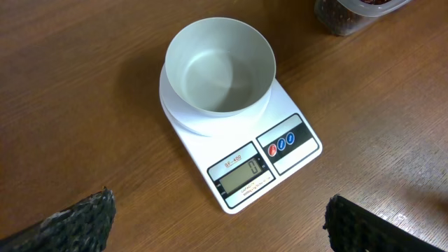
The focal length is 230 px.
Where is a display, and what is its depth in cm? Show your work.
Pixel: (246, 171)
Endpoints: (223, 186), (258, 164)
Size in the image = √((258 − 223)² + (186 − 164)²) = 41 px
Physical size ≈ 5.0 cm
Depth = focal length × physical size / size in the image = 230 × 5.0 / 41 = 28.0 cm
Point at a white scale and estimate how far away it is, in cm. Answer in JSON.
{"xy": [250, 147], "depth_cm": 28.4}
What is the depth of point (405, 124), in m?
0.33
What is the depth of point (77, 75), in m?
0.32
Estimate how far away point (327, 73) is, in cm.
35.1
